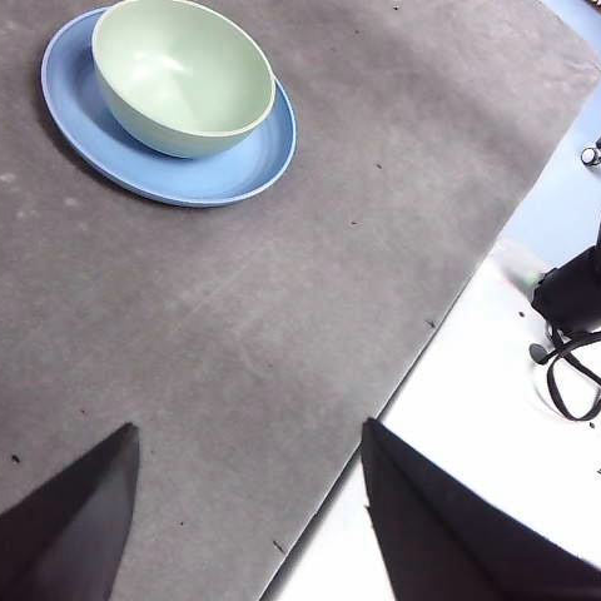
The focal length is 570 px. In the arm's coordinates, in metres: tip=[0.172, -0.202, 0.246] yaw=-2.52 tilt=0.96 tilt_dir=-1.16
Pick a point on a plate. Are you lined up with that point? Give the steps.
Plate: pixel (224, 178)
Going straight down, the gripper lands at: (131, 576)
Error right in the image ≈ 0.039 m
Error up in the image ≈ 0.287 m
Image right, in the arm's axes = (cos(yaw), sin(yaw)) = (cos(-2.52), sin(-2.52)) = (-0.813, -0.582)
Image up, in the arm's axes = (-sin(yaw), cos(yaw)) = (0.582, -0.813)
Move = error right × image right + error up × image up = 0.039 × (-0.813, -0.582) + 0.287 × (0.582, -0.813) = (0.135, -0.256) m
New position = tip + move = (0.172, -0.202) + (0.135, -0.256) = (0.307, -0.458) m
Length of the move = √(0.135² + (-0.256)²) = 0.289 m
Lined up (within 0.02 m)? 0.289 ≥ 0.02, so no
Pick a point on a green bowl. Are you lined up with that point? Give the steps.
Green bowl: pixel (185, 80)
Going straight down, the gripper lands at: (131, 576)
Error right in the image ≈ 0.000 m
Error up in the image ≈ 0.381 m
Image right, in the arm's axes = (cos(yaw), sin(yaw)) = (cos(-2.52), sin(-2.52)) = (-0.813, -0.582)
Image up, in the arm's axes = (-sin(yaw), cos(yaw)) = (0.582, -0.813)
Move = error right × image right + error up × image up = 0.000 × (-0.813, -0.582) + 0.381 × (0.582, -0.813) = (0.222, -0.310) m
New position = tip + move = (0.172, -0.202) + (0.222, -0.310) = (0.394, -0.512) m
Length of the move = √(0.222² + (-0.310)²) = 0.381 m
Lined up (within 0.02 m)? 0.381 ≥ 0.02, so no
